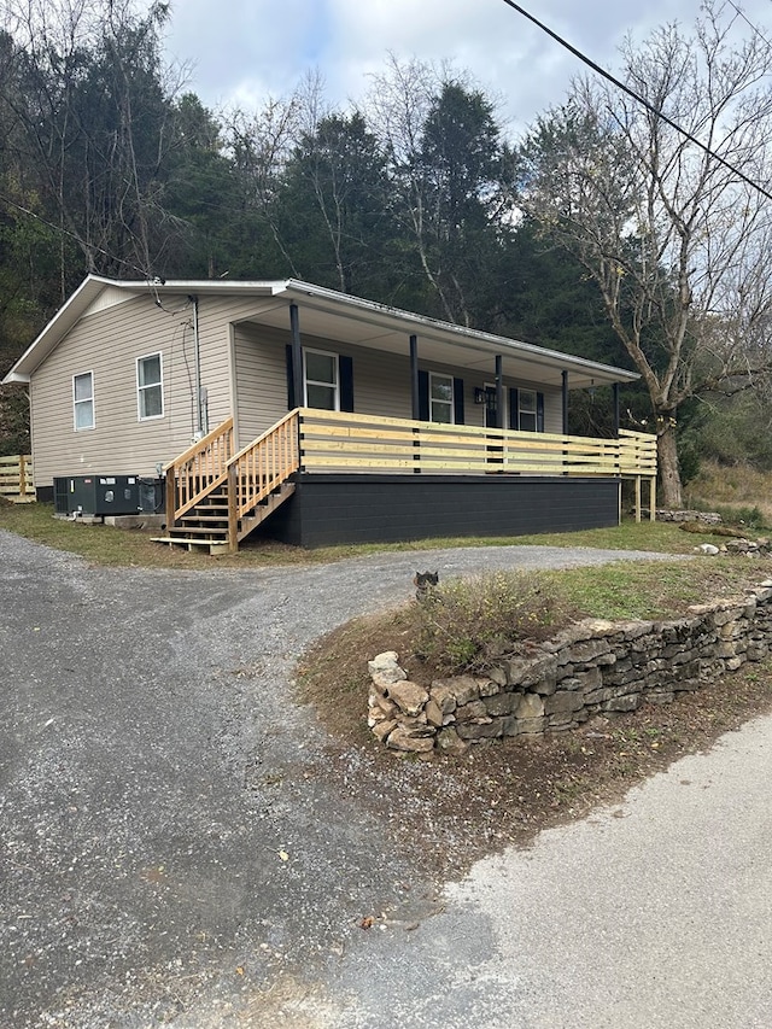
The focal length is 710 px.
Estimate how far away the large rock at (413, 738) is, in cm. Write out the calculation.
Edge pixels: (386, 738), (434, 745)
Physical span ≈ 27.3 cm
Span in the image = √((434 - 386)² + (745 - 738)²) = 49 px
Distance = focal length × physical span / span in the image = 710 × 27.3 / 49 = 395.6 cm
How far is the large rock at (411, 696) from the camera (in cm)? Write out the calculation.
Edge pixels: (389, 685), (423, 707)
Physical span ≈ 23.8 cm
Span in the image = √((423 - 389)² + (707 - 685)²) = 40 px
Distance = focal length × physical span / span in the image = 710 × 23.8 / 40 = 422.4 cm
